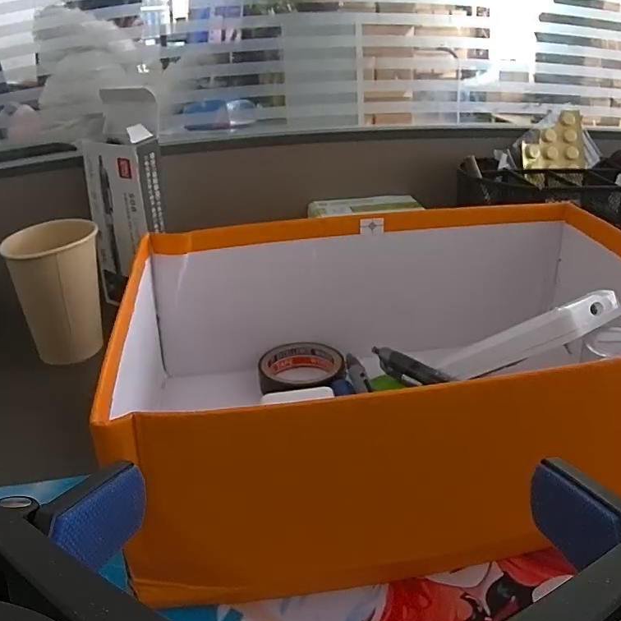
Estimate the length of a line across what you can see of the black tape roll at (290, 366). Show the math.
True size ≈ 5.5 cm
Opposite edges: (258, 371), (344, 359)
Size in the image = sqrt((344 - 258)^2 + (371 - 359)^2) = 87 px
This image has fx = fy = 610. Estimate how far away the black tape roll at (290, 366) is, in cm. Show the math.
Depth = focal length * true size / size in the image = 610 * 5.5 / 87 = 38.6 cm
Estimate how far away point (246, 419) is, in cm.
20.0
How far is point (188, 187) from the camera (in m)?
0.509
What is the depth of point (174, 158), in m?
0.496
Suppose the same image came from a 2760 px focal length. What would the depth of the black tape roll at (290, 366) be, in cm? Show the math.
Depth = focal length * true size / size in the image = 2760 * 5.5 / 87 = 174.5 cm
